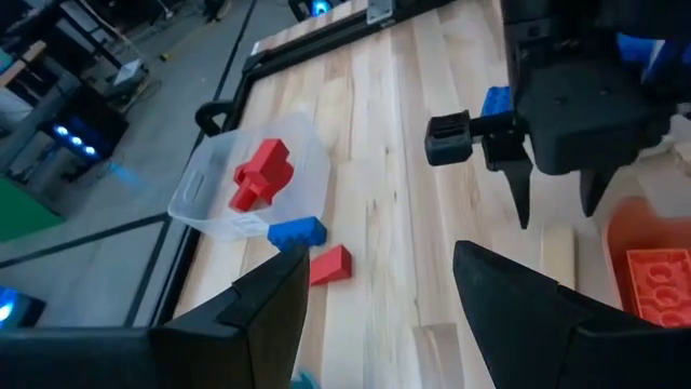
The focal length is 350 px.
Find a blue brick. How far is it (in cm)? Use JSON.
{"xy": [303, 231], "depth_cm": 40.4}
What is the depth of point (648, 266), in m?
0.236
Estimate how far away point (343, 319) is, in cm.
35.5
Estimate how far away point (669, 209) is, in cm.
28.8
